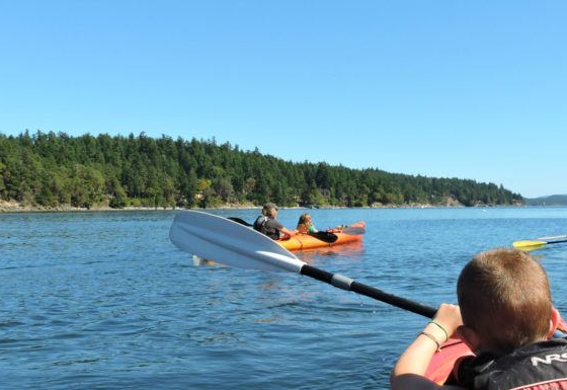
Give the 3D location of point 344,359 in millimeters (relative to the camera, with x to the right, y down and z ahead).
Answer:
(786, 2105, 7971)

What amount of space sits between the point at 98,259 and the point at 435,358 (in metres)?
17.8

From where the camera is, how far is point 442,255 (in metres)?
23.4

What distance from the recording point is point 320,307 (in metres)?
11.8

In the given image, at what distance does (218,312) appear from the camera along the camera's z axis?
11361 millimetres

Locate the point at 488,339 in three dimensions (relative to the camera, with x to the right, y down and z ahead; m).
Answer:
(0.74, 0.52, 2.22)

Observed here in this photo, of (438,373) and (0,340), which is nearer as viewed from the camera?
(438,373)

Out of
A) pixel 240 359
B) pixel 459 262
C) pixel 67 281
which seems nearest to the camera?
pixel 240 359

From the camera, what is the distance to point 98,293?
44.9 ft

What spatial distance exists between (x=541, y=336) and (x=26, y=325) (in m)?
9.64

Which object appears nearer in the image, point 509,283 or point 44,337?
point 509,283

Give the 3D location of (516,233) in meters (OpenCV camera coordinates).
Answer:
(16.98, 2.83, 45.28)

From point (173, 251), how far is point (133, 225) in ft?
93.0

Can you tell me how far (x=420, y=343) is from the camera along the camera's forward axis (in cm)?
271

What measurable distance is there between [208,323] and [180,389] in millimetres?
3556

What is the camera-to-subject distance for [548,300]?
7.11 feet

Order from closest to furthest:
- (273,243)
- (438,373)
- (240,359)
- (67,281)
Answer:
(438,373) → (273,243) → (240,359) → (67,281)

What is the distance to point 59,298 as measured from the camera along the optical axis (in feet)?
42.6

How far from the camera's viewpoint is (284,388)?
6.76 m

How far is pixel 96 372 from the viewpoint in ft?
24.7

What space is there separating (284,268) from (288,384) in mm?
1740

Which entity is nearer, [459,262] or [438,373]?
[438,373]

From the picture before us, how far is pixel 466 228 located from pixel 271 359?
4742cm
